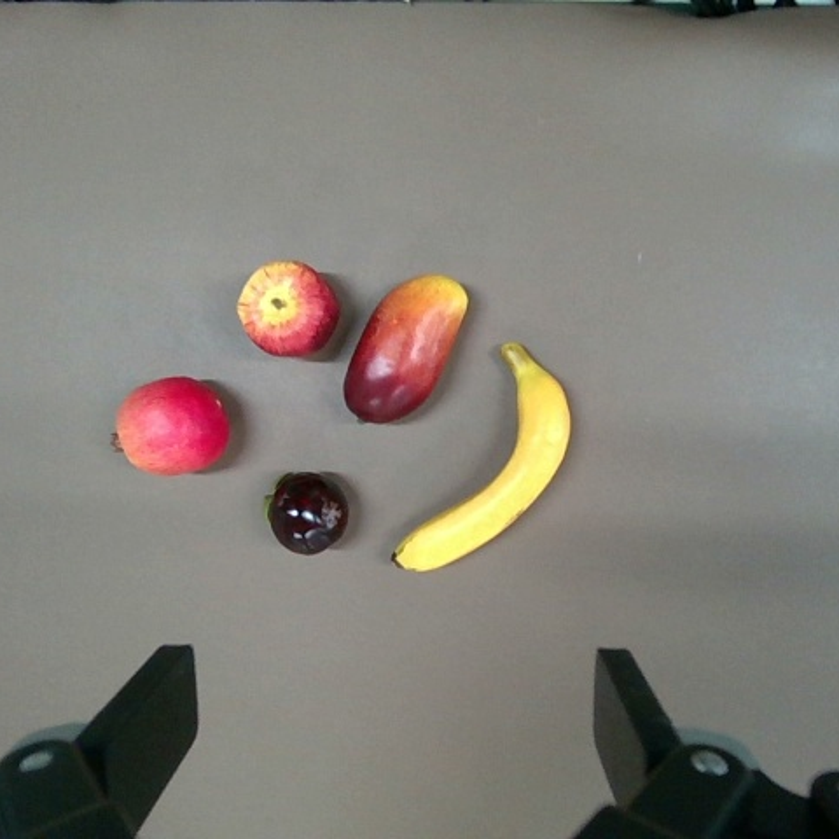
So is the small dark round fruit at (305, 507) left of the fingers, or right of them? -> Left
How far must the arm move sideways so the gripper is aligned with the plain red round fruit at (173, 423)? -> 18.0 cm to the left
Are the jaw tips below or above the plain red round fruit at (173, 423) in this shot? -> Below
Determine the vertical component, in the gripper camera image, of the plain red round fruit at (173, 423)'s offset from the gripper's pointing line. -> 3.6 cm up
